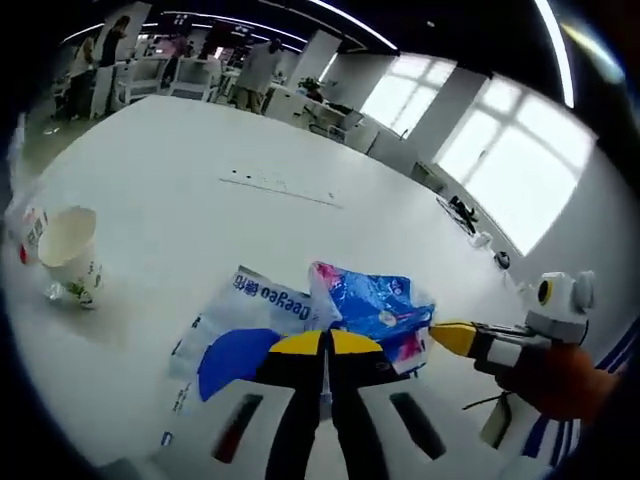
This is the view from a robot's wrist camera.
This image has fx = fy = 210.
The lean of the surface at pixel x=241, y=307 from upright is 87 deg.
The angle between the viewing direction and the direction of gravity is 54 deg.
